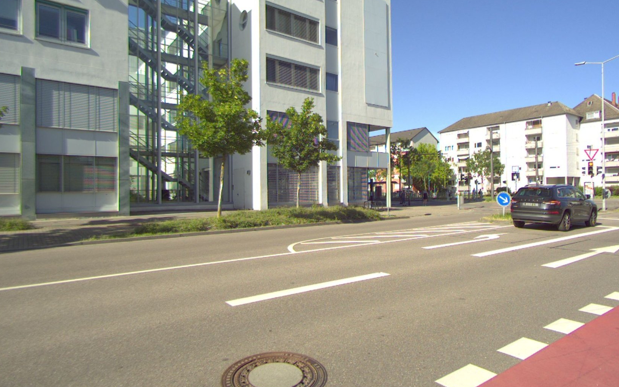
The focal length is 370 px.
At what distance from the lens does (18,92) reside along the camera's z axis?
17.8 m

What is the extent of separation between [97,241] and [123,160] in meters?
9.89

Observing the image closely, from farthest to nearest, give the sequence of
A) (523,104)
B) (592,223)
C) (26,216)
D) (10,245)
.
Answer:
(523,104) > (26,216) > (592,223) > (10,245)

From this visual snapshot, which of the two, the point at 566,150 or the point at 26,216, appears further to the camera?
the point at 566,150

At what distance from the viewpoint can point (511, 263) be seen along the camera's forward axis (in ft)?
24.3

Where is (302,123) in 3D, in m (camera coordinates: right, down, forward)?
(-0.44, -4.06, 22.48)

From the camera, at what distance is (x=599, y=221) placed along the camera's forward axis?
15.2 metres

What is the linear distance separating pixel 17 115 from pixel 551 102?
83.9m

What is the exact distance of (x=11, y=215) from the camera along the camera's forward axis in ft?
57.9

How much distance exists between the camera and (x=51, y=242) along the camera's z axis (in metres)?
11.2

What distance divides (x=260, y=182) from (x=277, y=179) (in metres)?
1.49

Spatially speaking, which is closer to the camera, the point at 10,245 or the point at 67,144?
the point at 10,245

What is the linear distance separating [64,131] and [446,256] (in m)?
19.1

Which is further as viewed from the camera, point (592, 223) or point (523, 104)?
point (523, 104)

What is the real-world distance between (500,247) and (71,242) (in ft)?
39.4

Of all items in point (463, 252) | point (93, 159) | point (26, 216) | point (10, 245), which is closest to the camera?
point (463, 252)

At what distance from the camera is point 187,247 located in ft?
32.6

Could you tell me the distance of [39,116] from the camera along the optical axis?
1830 centimetres

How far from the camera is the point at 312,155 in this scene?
72.8ft

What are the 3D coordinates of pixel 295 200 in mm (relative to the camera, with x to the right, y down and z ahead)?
(-845, 384, 22630)

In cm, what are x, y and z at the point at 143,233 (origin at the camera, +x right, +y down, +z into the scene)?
(-556, 128, 1278)

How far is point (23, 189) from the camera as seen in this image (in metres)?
17.9

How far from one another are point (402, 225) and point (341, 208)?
5.64m
